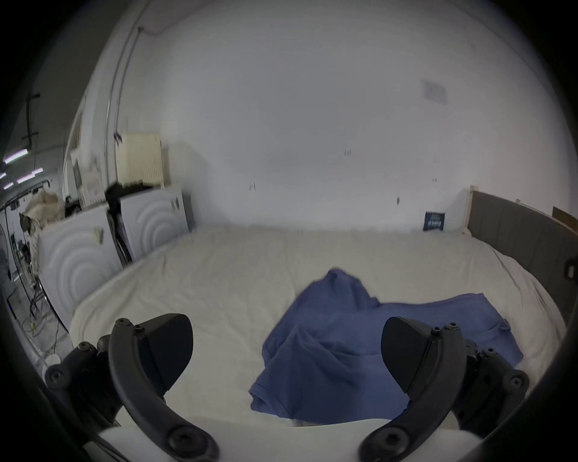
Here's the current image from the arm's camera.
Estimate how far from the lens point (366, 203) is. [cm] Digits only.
100.1
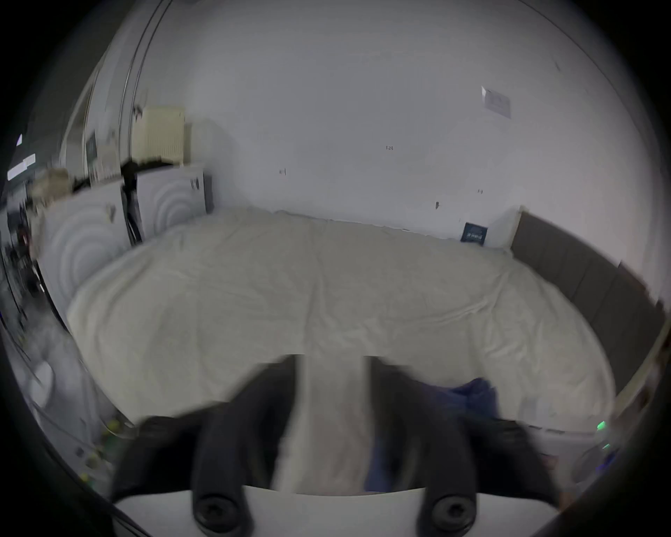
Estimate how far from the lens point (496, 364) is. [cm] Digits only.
30.7
